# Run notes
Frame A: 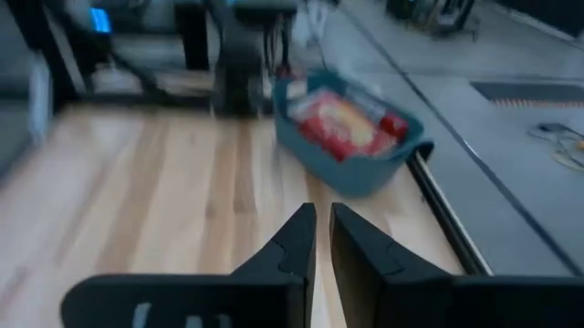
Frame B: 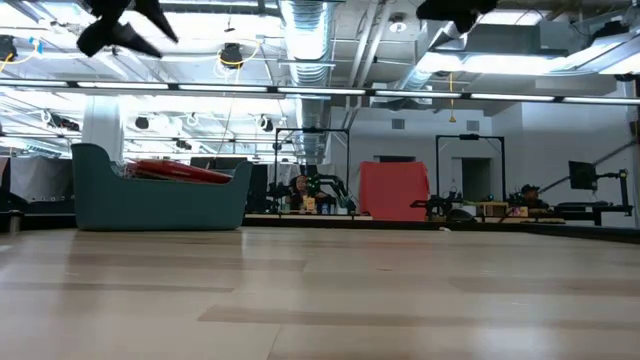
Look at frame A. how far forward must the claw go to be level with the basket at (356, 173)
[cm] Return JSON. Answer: {"estimate_cm": 37.2}
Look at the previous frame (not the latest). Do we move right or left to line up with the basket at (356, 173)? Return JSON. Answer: {"estimate": "right"}
